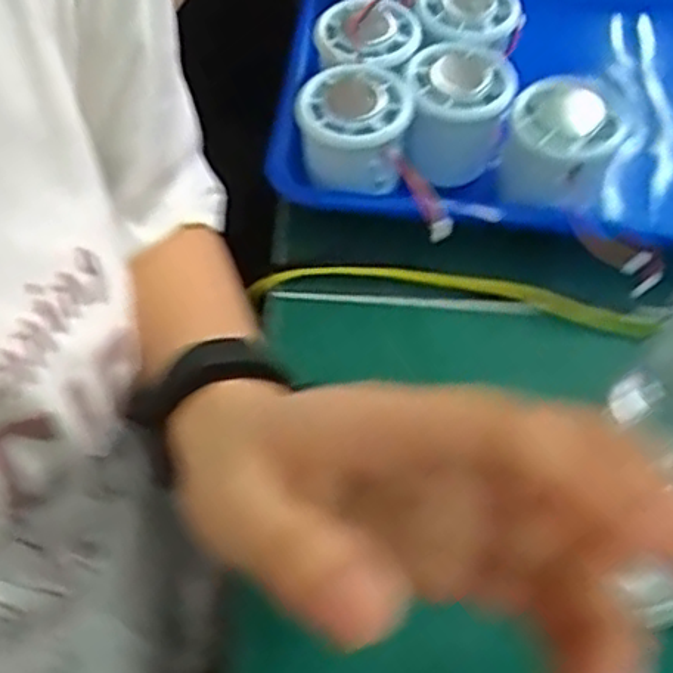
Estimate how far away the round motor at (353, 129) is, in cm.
45.9
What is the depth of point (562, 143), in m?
0.420
